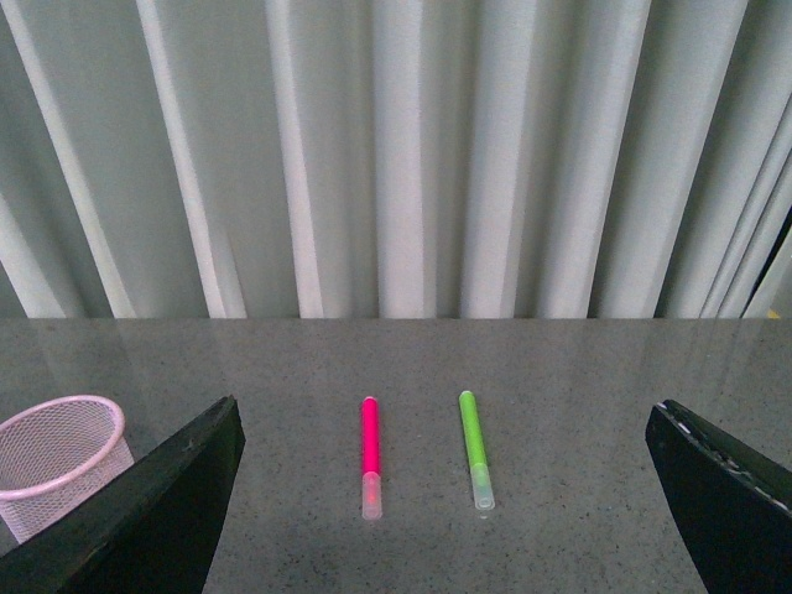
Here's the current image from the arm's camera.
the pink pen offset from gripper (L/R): Left 3 centimetres.
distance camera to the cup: 37 centimetres.
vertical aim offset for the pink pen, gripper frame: Down 26 centimetres.
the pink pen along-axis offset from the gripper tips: 23 centimetres.
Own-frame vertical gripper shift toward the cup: Down.
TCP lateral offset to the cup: Left 26 centimetres.
